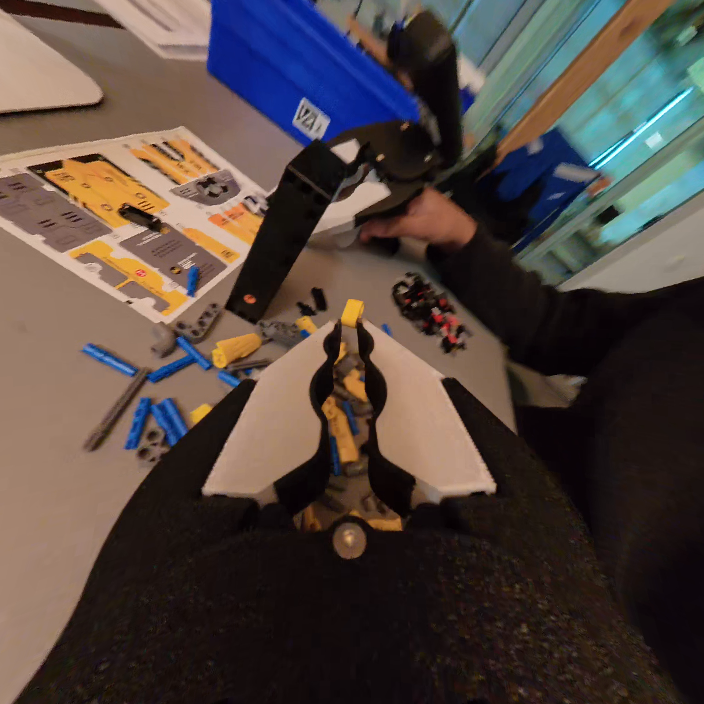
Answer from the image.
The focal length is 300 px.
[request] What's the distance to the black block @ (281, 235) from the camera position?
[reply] 0.155 m
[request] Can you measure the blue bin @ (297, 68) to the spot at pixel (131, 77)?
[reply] 0.176 m
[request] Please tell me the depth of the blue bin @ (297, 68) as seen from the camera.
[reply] 0.345 m
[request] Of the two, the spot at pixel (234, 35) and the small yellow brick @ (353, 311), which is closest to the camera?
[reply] the small yellow brick @ (353, 311)
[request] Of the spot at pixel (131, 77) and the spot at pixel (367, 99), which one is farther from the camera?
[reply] the spot at pixel (367, 99)
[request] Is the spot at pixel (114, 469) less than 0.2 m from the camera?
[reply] yes
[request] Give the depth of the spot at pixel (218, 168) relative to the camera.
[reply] 0.277 m
